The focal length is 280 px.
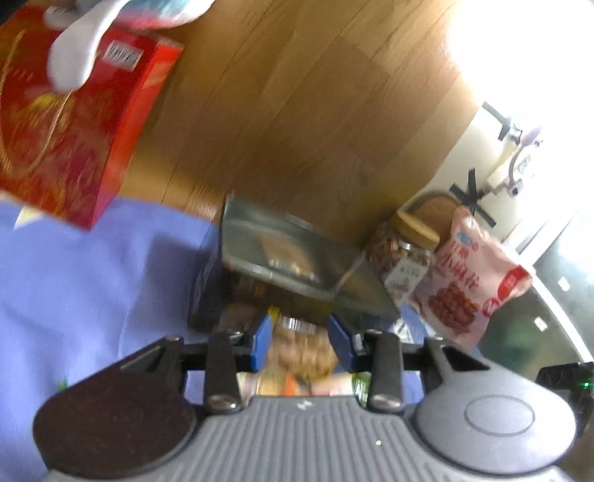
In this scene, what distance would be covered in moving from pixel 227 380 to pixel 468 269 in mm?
522

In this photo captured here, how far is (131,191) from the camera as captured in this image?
308 mm

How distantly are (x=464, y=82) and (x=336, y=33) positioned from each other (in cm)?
22.0

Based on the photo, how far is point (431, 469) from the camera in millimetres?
37

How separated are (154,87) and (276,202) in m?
0.244

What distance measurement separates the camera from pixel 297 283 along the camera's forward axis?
22.5 cm

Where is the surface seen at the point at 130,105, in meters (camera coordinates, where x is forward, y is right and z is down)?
(0.172, -0.145, -0.125)

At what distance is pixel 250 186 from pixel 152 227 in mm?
155

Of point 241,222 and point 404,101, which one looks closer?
point 241,222

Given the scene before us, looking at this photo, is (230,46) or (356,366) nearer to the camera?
(356,366)

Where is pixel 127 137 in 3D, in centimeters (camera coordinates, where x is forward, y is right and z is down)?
(20.8, -17.0, -11.3)

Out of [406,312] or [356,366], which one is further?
[406,312]

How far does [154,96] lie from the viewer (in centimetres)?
22.2

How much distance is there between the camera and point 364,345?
0.103 meters

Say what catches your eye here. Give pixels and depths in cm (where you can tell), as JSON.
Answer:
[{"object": "red box", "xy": [67, 122]}, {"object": "blue cloth", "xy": [93, 282], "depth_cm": 18.6}, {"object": "white plush toy", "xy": [74, 59]}, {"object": "pink snack bag", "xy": [468, 289], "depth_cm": 46.8}, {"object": "dark box", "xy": [290, 260], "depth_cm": 25.0}, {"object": "nut jar", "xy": [405, 256], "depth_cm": 40.8}]

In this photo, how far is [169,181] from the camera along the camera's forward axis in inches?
13.45

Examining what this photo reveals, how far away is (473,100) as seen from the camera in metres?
0.339

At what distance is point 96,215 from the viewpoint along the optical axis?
0.739 feet
